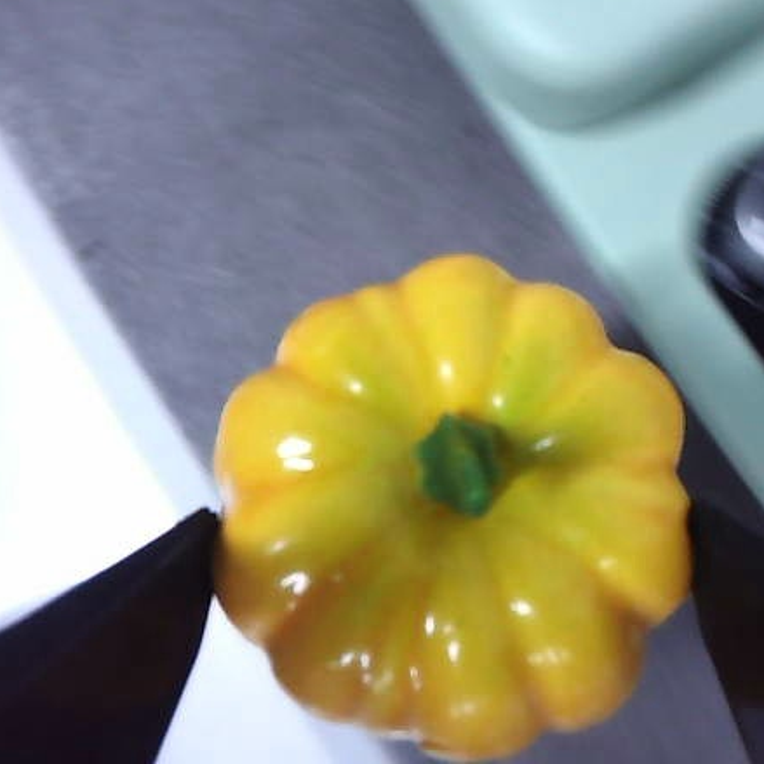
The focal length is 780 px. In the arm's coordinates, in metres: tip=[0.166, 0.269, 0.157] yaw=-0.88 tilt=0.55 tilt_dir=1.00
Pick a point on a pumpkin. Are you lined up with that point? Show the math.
Pumpkin: at (455, 495)
Spot straight below the gripper: (456, 532)
Offset right in the picture ≈ 0.003 m
Offset up in the picture ≈ 0.007 m
Picture right, in the arm's axes = (cos(yaw), sin(yaw)) = (cos(-0.88), sin(-0.88)) = (0.637, -0.771)
Picture up, in the arm's axes = (-sin(yaw), cos(yaw)) = (0.771, 0.637)
Move = offset right * picture right + offset up * picture up = 0.003 * (0.637, -0.771) + 0.007 * (0.771, 0.637) = (0.007, 0.002) m
Target = tip + move = (0.166, 0.269) + (0.007, 0.002) = (0.173, 0.271) m
Length of the move = sqrt(0.007^2 + 0.002^2) = 0.007 m
Lined up (within 0.02 m)? 0.007 < 0.02, so yes
